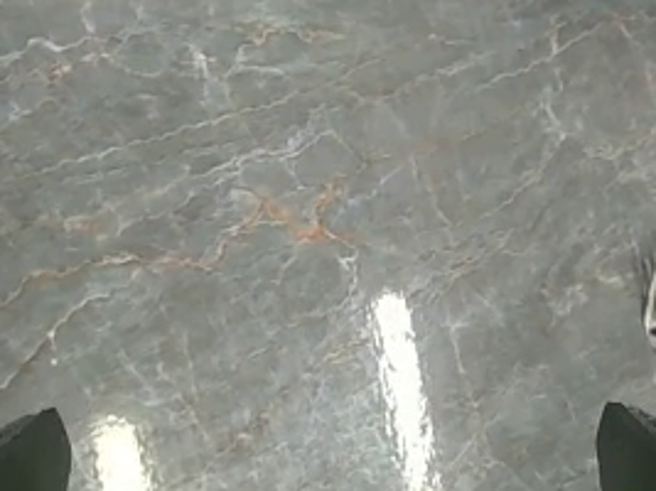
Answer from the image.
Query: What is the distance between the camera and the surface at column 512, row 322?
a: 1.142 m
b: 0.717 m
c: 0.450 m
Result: c: 0.450 m
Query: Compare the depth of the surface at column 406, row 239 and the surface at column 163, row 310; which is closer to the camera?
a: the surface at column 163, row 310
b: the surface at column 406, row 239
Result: a: the surface at column 163, row 310
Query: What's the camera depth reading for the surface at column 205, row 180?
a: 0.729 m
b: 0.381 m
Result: b: 0.381 m
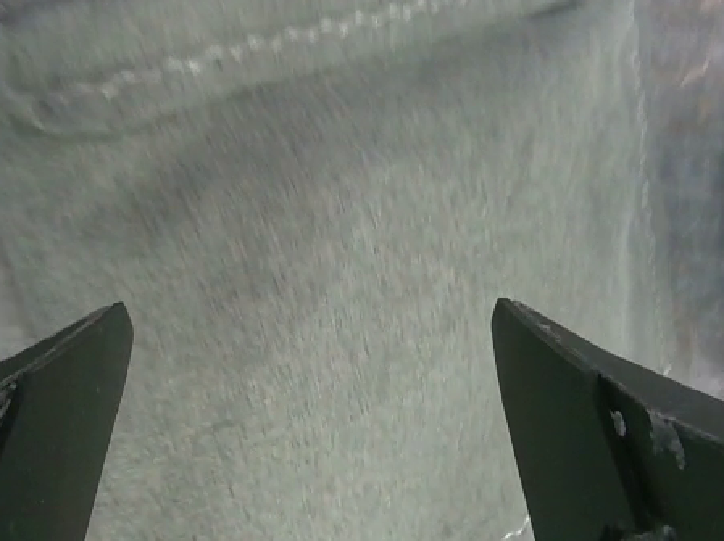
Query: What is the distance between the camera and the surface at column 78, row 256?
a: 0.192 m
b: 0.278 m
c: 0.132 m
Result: b: 0.278 m
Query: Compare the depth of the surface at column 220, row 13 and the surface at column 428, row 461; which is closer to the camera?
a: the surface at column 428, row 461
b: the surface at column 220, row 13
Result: b: the surface at column 220, row 13
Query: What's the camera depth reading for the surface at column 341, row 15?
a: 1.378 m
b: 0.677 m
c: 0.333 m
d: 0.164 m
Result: c: 0.333 m
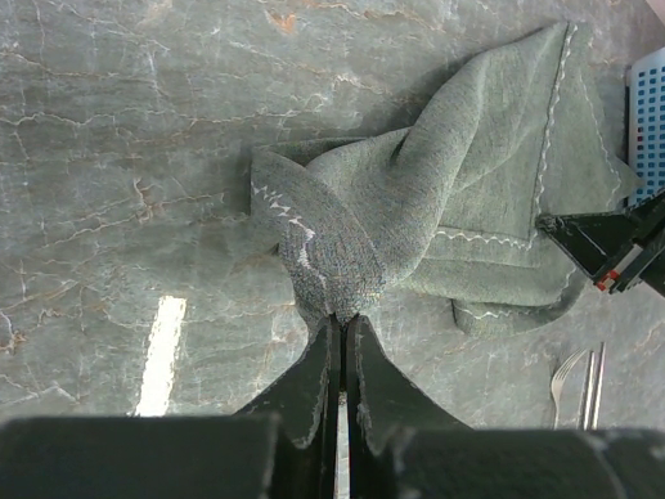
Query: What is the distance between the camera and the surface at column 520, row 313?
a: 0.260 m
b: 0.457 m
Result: b: 0.457 m
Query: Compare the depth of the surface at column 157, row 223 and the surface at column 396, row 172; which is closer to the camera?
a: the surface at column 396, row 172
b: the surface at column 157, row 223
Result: b: the surface at column 157, row 223
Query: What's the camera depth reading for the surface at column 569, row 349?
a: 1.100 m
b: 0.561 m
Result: b: 0.561 m
